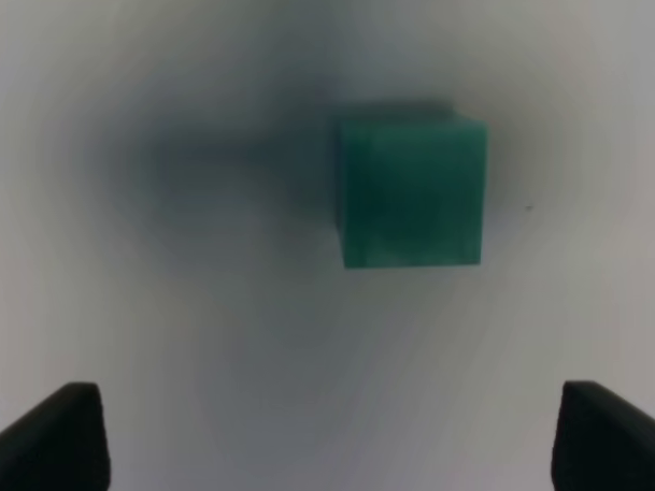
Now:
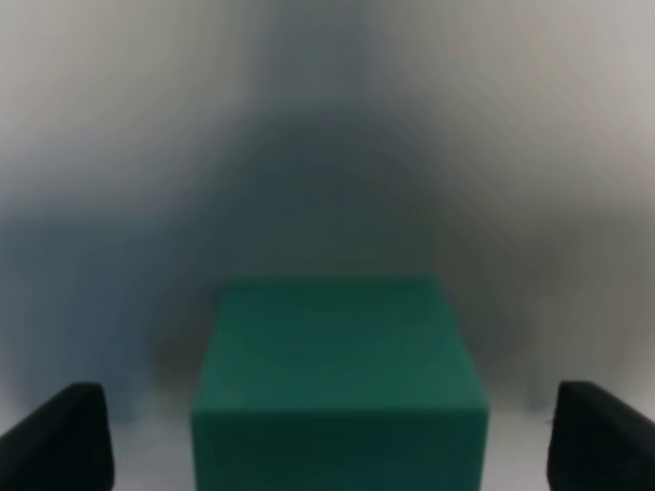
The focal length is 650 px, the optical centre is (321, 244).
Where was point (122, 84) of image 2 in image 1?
[256, 19]
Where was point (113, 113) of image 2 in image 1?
[250, 37]
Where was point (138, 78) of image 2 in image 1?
[265, 15]
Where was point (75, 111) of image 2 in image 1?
[228, 36]
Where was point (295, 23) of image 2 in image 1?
out of view
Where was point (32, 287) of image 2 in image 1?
[194, 154]
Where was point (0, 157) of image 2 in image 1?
[182, 67]
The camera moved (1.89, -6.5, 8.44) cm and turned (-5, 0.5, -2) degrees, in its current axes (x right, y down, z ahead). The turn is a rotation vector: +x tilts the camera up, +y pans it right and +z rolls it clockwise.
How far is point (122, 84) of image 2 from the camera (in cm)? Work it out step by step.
Same point in image 1: (256, 19)
Lens distortion: small
With the camera's turn undone = (256, 19) rotated by (5, -0.5, 2) degrees = (257, -49)
Parallax in x = 257 − 122 = 135 px
Pixels from centre = 257 − 321 = -64 px
Depth = (focal length × move right − pixels from centre × move ahead) / parallax = (650 × 1.89 − (-64) × 8.44) / 135 = (1228.5 − (-540.16)) / 135 = 1768.66 / 135 = 13.1 cm
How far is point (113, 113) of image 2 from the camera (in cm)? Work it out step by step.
Same point in image 1: (250, 37)
Lens distortion: small
With the camera's turn undone = (250, 37) rotated by (5, -0.5, 2) degrees = (250, -30)
Parallax in y = -30 − 113 = -143 px
Pixels from centre = -30 − 244 = -274 px
Depth = (focal length × move down − pixels from centre × move ahead) / parallax = (650 × (-6.5) − (-274) × 8.44) / (-143) = (-4225 − (-2312.56)) / (-143) = -1912.44 / (-143) = 13.4 cm
